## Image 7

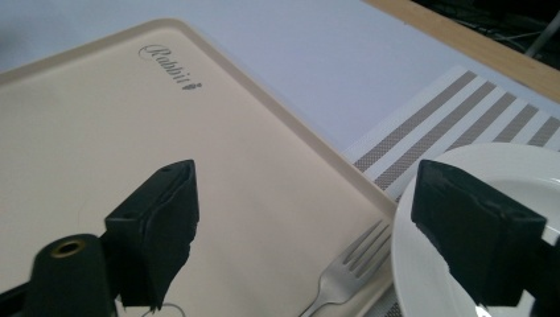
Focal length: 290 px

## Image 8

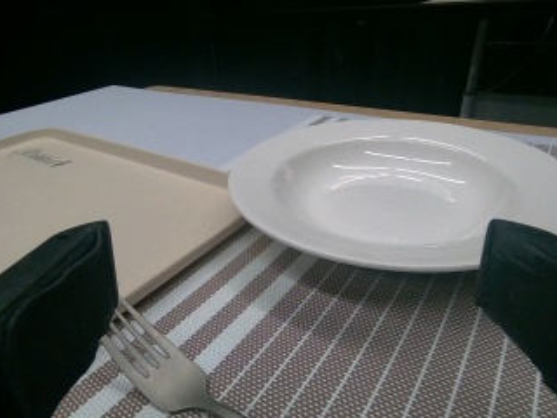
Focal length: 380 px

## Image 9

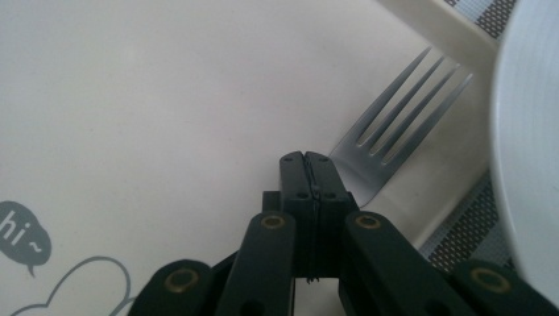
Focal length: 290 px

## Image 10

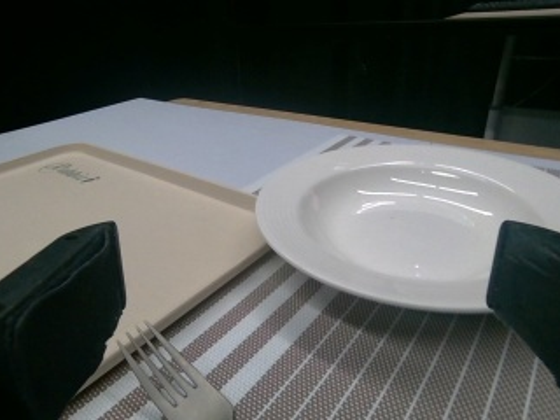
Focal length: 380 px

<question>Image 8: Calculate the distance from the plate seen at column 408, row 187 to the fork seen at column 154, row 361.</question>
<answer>Looks like 21.3 centimeters.</answer>
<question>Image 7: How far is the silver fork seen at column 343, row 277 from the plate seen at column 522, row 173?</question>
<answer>I'd say 15.6 centimeters.</answer>
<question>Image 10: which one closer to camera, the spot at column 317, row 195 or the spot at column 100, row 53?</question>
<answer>the spot at column 317, row 195</answer>
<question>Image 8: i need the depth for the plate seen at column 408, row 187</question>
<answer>Roughly 28.8 centimeters.</answer>
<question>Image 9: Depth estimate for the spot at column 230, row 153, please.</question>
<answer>The spot at column 230, row 153 sits about 11.9 centimeters away.</answer>
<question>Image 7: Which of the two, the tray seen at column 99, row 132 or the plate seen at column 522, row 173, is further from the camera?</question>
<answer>the tray</answer>
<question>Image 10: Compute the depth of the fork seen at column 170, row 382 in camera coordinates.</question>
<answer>The camera is 18.2 centimeters from the fork seen at column 170, row 382.</answer>
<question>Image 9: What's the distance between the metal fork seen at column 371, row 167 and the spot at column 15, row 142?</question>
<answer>About 15.3 centimeters, straight-line.</answer>
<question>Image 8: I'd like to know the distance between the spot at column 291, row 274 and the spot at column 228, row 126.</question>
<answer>Somewhere around 30.0 centimeters.</answer>
